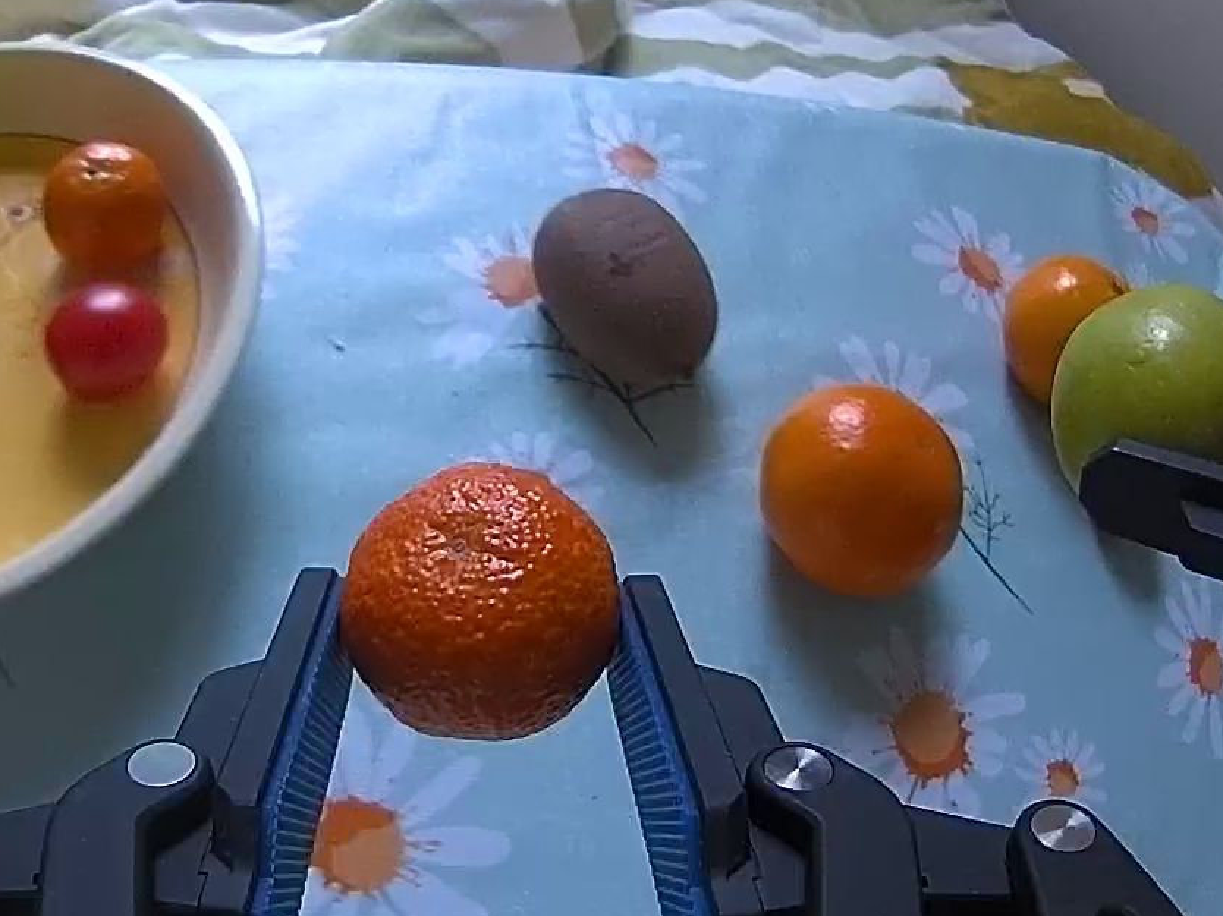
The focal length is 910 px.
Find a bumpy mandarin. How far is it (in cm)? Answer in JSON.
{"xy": [478, 600], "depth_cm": 10.2}
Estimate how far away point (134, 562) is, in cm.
21.1
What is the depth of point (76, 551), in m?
0.17
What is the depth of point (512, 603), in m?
0.10
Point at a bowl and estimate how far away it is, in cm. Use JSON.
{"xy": [226, 175], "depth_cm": 24.1}
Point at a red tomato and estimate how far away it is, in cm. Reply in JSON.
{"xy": [109, 339], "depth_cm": 21.2}
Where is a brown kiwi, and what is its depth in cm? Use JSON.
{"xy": [625, 285], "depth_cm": 24.3}
